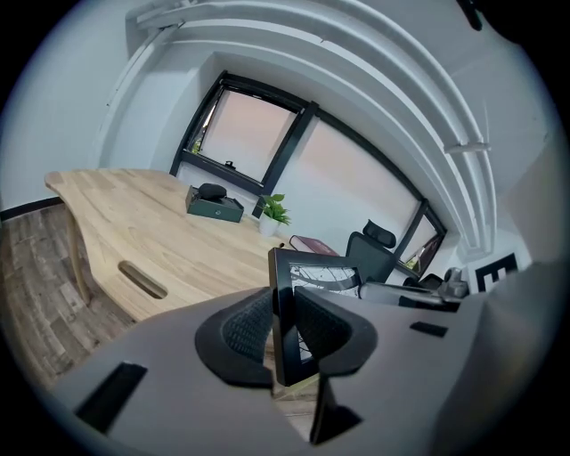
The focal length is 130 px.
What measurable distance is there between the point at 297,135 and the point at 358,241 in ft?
3.187

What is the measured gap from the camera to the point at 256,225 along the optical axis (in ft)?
2.378

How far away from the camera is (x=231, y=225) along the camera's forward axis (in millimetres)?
562

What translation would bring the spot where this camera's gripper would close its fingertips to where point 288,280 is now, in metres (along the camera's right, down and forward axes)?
(-0.004, -0.005, 0.005)

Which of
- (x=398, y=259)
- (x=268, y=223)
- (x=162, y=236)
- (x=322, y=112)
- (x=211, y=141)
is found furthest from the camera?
(x=398, y=259)

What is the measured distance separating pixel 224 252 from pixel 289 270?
0.312 meters

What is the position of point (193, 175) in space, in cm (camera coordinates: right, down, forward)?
(-82.7, -46.7, 105.6)

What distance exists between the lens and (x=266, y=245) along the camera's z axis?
0.561 metres

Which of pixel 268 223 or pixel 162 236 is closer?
pixel 162 236

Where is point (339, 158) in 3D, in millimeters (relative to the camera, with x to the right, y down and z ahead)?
(501, -601, 1082)

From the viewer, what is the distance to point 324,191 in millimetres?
1162

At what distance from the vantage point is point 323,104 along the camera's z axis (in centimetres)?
84.1

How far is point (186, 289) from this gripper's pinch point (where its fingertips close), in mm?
220

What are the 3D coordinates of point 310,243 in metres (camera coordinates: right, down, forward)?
(0.115, 0.077, 0.573)

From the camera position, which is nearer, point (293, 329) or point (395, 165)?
point (293, 329)

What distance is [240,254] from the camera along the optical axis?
15.98 inches

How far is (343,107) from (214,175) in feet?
3.897

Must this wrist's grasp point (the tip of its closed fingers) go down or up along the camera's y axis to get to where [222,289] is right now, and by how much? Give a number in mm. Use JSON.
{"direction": "down", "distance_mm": 81}

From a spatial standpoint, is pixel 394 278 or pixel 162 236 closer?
pixel 162 236

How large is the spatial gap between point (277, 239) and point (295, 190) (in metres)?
0.615

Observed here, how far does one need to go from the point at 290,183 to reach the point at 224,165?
62.0 centimetres

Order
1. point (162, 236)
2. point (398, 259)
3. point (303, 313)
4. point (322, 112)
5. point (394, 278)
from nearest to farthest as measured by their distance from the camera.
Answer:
1. point (303, 313)
2. point (162, 236)
3. point (322, 112)
4. point (398, 259)
5. point (394, 278)

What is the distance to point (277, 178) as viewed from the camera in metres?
1.034

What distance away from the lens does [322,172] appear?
3.656ft

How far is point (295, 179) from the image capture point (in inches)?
44.34

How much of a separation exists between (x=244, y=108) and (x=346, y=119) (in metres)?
0.895

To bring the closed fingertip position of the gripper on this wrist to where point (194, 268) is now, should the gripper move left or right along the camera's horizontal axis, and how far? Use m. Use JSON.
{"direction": "left", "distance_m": 0.206}
